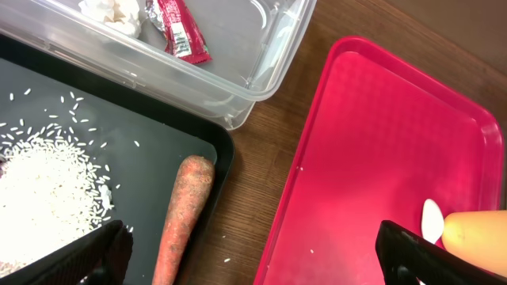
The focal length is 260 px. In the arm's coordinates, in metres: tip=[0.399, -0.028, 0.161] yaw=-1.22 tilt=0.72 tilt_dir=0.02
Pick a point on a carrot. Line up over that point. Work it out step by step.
Carrot: at (184, 214)
Spot straight below the gripper: (206, 213)
Gap right in the picture ≈ -0.021 m
Gap up in the picture ≈ -0.001 m
Picture right, in the arm's axes = (cos(yaw), sin(yaw)) = (cos(-1.22), sin(-1.22)) = (0.344, -0.939)
Picture up, in the arm's axes = (-sin(yaw), cos(yaw)) = (0.939, 0.344)
Move = gap right × picture right + gap up × picture up = -0.021 × (0.344, -0.939) + (-0.001) × (0.939, 0.344) = (-0.008, 0.019) m
New position = tip + move = (0.399, -0.028) + (-0.008, 0.019) = (0.391, -0.009) m
Length of the move = √((-0.008)² + 0.019²) = 0.021 m
Lined up to begin with (within 0.02 m)? 0.021 ≥ 0.02, so no
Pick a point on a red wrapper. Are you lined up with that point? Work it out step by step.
Red wrapper: at (178, 32)
Spot straight below the gripper: (206, 213)
Gap right in the picture ≈ -0.037 m
Gap up in the picture ≈ 0.183 m
Picture right, in the arm's axes = (cos(yaw), sin(yaw)) = (cos(-1.22), sin(-1.22)) = (0.344, -0.939)
Picture up, in the arm's axes = (-sin(yaw), cos(yaw)) = (0.939, 0.344)
Move = gap right × picture right + gap up × picture up = -0.037 × (0.344, -0.939) + 0.183 × (0.939, 0.344) = (0.159, 0.098) m
New position = tip + move = (0.399, -0.028) + (0.159, 0.098) = (0.558, 0.070) m
Length of the move = √(0.159² + 0.098²) = 0.187 m
Lined up (within 0.02 m)? 0.187 ≥ 0.02, so no
